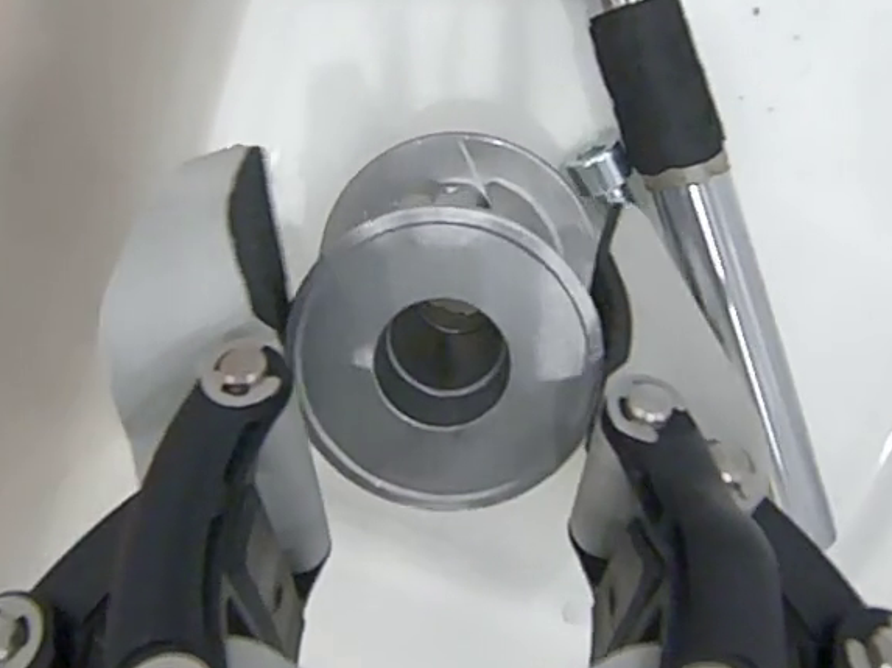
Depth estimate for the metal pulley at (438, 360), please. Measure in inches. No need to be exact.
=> Looking through the camera, the metal pulley at (438, 360) is about 4 in away.
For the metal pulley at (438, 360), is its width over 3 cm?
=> Yep.
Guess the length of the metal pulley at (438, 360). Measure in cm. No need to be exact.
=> The estimated length of the metal pulley at (438, 360) is 6 cm.
